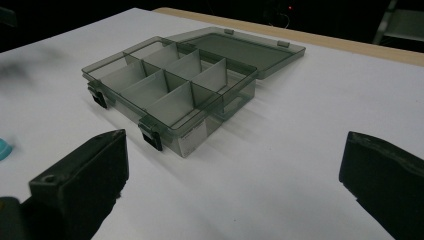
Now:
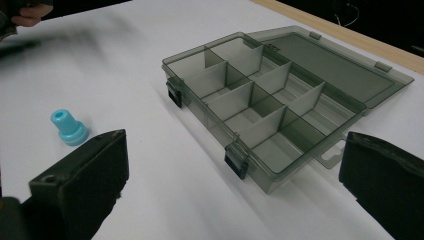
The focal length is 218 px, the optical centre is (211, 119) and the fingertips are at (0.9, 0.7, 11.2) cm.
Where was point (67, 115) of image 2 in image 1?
out of view
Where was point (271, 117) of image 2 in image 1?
[177, 92]
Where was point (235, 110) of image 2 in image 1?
[155, 99]
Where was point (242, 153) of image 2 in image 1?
[150, 124]
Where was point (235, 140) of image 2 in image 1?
[144, 116]
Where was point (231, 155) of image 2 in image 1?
[143, 130]
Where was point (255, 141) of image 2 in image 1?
[173, 118]
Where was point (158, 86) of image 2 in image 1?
[87, 96]
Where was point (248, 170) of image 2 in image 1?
[161, 139]
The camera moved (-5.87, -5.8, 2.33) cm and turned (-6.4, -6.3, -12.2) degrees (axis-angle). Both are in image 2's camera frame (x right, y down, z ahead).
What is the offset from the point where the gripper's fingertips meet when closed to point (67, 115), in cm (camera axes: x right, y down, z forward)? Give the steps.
In image 1: out of view, so can't triangulate
Depth: about 22.2 cm
Right of the camera: about -14.8 cm
Down from the camera: about -0.5 cm
Offset = (right, down, depth) - fingertips = (-14.8, -0.5, 22.2) - (0.9, 0.7, 11.2) = (-15.7, -1.2, 11.0) cm
Is that point where the fingertips would close? no
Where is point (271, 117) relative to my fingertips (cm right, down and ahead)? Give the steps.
In image 1: (177, 92)
Lens distortion: small
Without the rotation = (177, 92) rotated by (6.4, 6.3, 12.2) degrees = (210, 63)
Shift in x = 210 - 271 = -61 px
Pixels from centre = 210 - 211 = -1 px
Depth = (focal length * move right - pixels from centre * move ahead) / shift = (218 * (-5.87) - (-1) * 2.33) / (-61) = (-1279.66 - (-2.33)) / (-61) = -1277.33 / (-61) = 20.9 cm
Right of the camera = (x - centre x) * depth / focal length = (271 - 211) * 20.9 / 218 = 5.8 cm
Down from the camera = (y - centre y) * depth / focal length = (117 - 119) * 20.9 / 218 = -0.2 cm
Offset = (right, down, depth) - fingertips = (5.8, -0.2, 20.9) - (0.9, 0.7, 11.2) = (4.9, -0.9, 9.7) cm
Is that point where the fingertips would close? no
